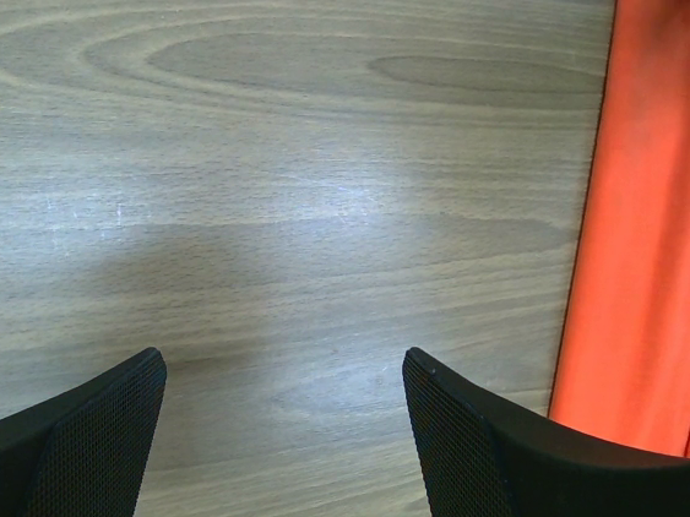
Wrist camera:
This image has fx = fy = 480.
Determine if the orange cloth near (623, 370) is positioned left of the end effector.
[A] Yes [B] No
[B]
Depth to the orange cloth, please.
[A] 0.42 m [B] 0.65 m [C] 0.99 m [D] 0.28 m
[D]
